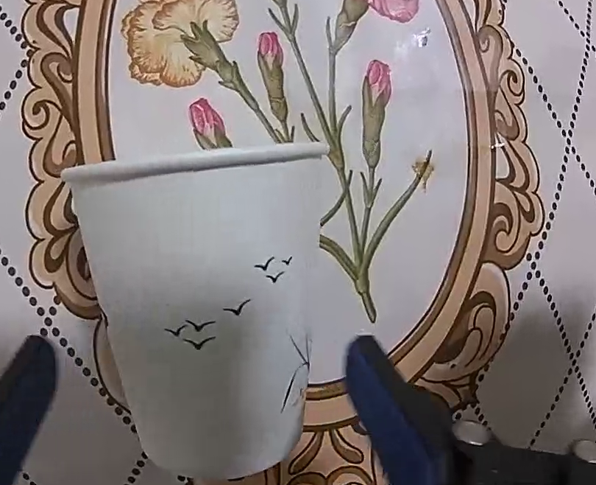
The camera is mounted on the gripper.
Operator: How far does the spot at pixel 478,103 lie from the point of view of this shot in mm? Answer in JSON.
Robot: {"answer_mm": 180}
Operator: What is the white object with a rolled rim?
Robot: It is a white disposable cup, likely made of paper.
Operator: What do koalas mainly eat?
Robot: Koalas mainly eat eucalyptus leaves.
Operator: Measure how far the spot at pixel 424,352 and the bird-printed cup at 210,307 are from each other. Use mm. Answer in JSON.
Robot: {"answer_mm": 111}
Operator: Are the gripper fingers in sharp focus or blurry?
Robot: Blurry
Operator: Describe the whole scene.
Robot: A white cup with small dark bird shapes on it is in front of a patterned surface showing flowers inside an ornate oval frame. Dark dotted lines form a diamond pattern outside the frame. Dark blurry gripper fingers reach in from the lower left and lower right.
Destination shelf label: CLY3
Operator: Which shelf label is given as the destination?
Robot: CLY3
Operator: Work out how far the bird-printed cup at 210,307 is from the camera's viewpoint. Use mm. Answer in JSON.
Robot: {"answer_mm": 101}
